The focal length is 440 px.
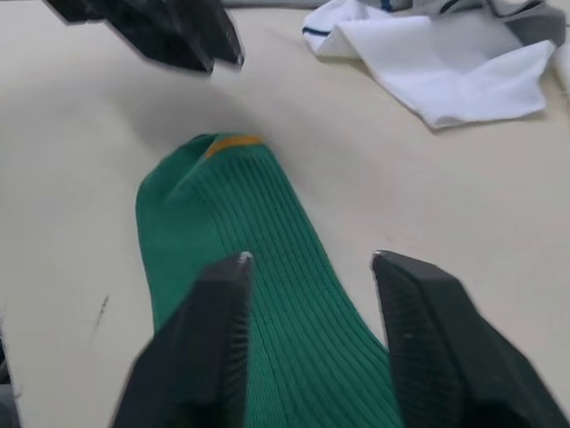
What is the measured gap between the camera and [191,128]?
0.272 m

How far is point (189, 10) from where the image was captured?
17.6 centimetres

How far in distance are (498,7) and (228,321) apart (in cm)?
26.8

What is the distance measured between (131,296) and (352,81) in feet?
0.623

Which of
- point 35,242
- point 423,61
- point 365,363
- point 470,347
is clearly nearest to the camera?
point 470,347

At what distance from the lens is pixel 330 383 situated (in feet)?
0.498

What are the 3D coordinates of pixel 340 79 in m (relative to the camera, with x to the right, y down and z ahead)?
(0.036, -0.088, 0.291)

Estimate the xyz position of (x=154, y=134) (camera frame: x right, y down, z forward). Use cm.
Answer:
(-8.1, -4.9, 27.2)

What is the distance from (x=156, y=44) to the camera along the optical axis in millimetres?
192

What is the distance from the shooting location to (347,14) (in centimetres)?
32.9

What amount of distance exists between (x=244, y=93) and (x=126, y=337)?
0.573ft

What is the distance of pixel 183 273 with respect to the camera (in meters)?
0.190

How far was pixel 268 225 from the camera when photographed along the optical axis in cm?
20.2

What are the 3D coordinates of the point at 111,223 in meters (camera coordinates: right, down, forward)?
(-0.089, 0.005, 0.225)

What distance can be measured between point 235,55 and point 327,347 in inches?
4.94

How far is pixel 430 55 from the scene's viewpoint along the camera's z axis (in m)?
0.276

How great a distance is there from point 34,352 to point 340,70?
0.240 metres

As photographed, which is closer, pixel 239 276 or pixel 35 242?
pixel 239 276

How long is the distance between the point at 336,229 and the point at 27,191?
0.591ft

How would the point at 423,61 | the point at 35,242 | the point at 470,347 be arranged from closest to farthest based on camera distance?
1. the point at 470,347
2. the point at 35,242
3. the point at 423,61

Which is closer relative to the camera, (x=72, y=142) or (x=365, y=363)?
(x=365, y=363)

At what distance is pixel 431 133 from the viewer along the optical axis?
245mm

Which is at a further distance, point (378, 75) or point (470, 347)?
point (378, 75)
